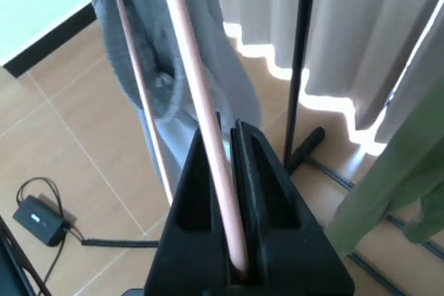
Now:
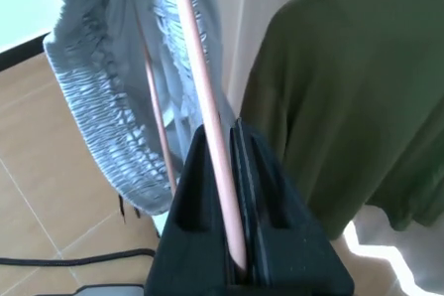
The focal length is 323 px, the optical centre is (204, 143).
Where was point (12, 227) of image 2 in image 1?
[97, 208]
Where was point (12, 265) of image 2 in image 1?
[103, 246]
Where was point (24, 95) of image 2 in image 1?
[88, 68]
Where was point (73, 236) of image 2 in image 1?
[156, 216]
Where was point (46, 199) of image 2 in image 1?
[124, 178]
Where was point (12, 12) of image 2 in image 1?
out of view
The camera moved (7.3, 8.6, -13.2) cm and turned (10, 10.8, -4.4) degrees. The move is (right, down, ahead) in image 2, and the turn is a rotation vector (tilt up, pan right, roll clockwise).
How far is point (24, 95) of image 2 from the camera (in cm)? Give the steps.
Same point in image 1: (88, 68)
Lens distortion: small
With the camera's turn undone = (88, 68) rotated by (-10, -10.8, 4.4) degrees = (22, 110)
Disparity in y = 110 - 95 = 15 px
Pixels from centre = 110 - 143 = -33 px
Depth = (focal length · move down - pixels from centre · move ahead) / disparity = (323 · 8.6 - (-33) · (-13.2)) / 15 = (2777.8 - 435.6) / 15 = 2342.2 / 15 = 156.1 cm
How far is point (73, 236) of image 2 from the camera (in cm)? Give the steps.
Same point in image 1: (156, 216)
Lens distortion: small
With the camera's turn undone = (156, 216) rotated by (-10, -10.8, 4.4) degrees = (78, 277)
Disparity in y = 277 - 236 = 41 px
Pixels from centre = 277 - 143 = 134 px
Depth = (focal length · move down - pixels from centre · move ahead) / disparity = (323 · 8.6 - 134 · (-13.2)) / 41 = (2777.8 - (-1768.8)) / 41 = 4546.6 / 41 = 110.9 cm
